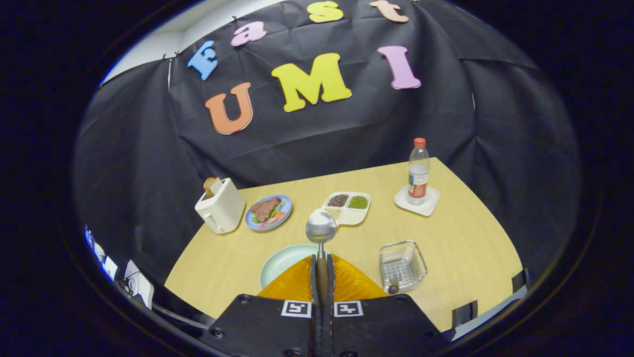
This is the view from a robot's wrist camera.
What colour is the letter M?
Yellow

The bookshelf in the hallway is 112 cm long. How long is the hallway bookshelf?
The hallway bookshelf is 112 cm long.

Is the plate located at 281,260 less than 0.2 m out from the lens?
No

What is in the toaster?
A slice of bread is in the toaster.

I'd like to know the distance between the plate located at 281,260 and the spot at 333,148.
About 0.682 m

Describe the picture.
A gripper holds a shiny metal spoon over a wooden table with food, dishes, a toaster and a bottle, in front of a black curtain with colourful letters.

